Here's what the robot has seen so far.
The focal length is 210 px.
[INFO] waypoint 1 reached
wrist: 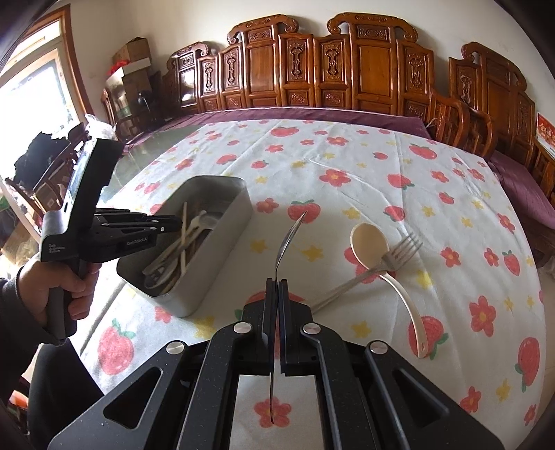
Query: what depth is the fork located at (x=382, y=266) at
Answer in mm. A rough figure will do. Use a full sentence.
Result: The camera is separated from the fork located at (x=382, y=266) by 219 mm.
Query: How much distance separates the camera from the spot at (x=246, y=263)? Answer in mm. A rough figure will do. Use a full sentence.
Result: The distance from the camera to the spot at (x=246, y=263) comes out to 269 mm.
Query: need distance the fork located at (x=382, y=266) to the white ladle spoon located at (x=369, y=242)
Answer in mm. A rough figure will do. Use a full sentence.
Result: The fork located at (x=382, y=266) and the white ladle spoon located at (x=369, y=242) sit about 34 mm from each other.
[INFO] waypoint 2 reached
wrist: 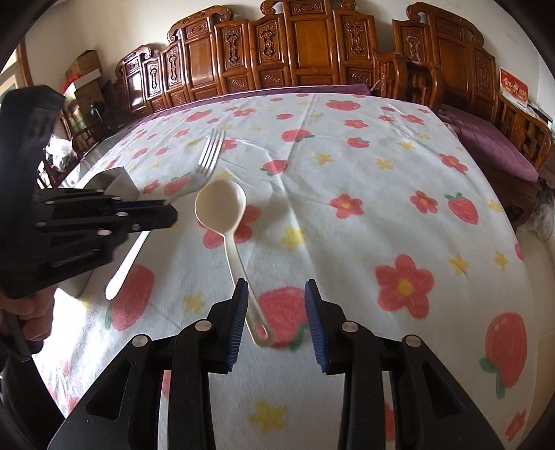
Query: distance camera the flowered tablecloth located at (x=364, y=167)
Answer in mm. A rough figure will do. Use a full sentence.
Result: Relative to the camera, the flowered tablecloth located at (x=364, y=167) sits at a depth of 244 mm.
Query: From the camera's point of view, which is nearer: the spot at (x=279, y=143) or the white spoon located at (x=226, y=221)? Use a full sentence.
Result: In this photo, of the spot at (x=279, y=143) and the white spoon located at (x=226, y=221), the one closer to the camera is the white spoon located at (x=226, y=221).
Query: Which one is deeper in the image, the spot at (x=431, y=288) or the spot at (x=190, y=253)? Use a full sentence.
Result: Comparing the spot at (x=190, y=253) with the spot at (x=431, y=288), the object at greater depth is the spot at (x=190, y=253).
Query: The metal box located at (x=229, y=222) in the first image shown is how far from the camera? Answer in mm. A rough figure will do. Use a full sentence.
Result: The metal box located at (x=229, y=222) in the first image shown is at a depth of 267 mm.
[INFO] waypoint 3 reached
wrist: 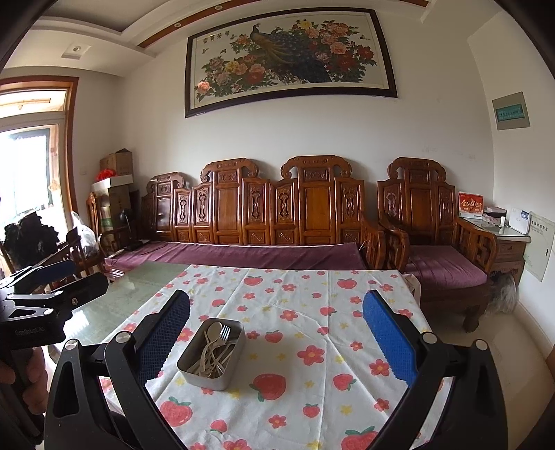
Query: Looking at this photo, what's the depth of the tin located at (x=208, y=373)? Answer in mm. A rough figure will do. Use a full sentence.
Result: The tin located at (x=208, y=373) sits 405 mm from the camera.
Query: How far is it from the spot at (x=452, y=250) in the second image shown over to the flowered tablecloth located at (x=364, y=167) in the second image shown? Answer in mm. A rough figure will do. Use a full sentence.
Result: From the spot at (x=452, y=250) in the second image shown to the flowered tablecloth located at (x=364, y=167) in the second image shown it is 148 mm.
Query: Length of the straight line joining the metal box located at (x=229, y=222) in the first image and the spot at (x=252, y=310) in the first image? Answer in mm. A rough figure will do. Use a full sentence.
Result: The distance from the metal box located at (x=229, y=222) in the first image to the spot at (x=252, y=310) in the first image is 186 mm.
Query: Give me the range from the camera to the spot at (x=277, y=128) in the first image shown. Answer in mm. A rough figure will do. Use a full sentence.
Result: In camera coordinates, the spot at (x=277, y=128) in the first image shown has a depth of 580 mm.
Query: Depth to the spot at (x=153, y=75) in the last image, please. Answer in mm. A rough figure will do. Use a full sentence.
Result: The spot at (x=153, y=75) in the last image sits 1569 mm from the camera.
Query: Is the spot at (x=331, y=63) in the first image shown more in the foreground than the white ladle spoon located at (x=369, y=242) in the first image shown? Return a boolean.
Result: False
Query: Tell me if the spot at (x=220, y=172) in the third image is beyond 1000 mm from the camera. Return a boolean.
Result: True
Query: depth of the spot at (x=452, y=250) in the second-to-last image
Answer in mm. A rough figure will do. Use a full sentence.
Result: The spot at (x=452, y=250) in the second-to-last image appears at a camera distance of 153 mm.
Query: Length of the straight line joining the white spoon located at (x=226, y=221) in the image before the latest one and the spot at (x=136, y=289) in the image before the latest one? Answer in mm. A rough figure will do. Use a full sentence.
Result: Between the white spoon located at (x=226, y=221) in the image before the latest one and the spot at (x=136, y=289) in the image before the latest one, the distance is 119 mm.
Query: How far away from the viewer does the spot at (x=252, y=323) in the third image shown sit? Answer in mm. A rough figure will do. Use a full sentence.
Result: The depth of the spot at (x=252, y=323) in the third image shown is 622 mm.
